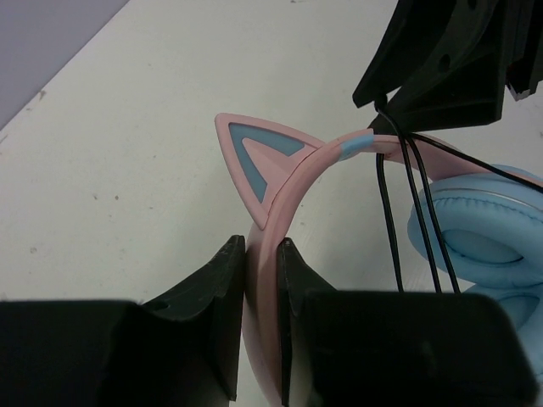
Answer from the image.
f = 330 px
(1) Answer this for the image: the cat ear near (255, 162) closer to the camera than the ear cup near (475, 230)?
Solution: Yes
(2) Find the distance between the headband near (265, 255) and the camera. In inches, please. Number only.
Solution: 5.1
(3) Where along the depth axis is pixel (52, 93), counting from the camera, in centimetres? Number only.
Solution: 47.4
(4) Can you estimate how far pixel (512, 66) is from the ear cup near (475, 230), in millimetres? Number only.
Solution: 91
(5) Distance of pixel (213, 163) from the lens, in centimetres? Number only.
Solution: 42.6
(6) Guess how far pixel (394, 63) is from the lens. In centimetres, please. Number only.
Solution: 21.4
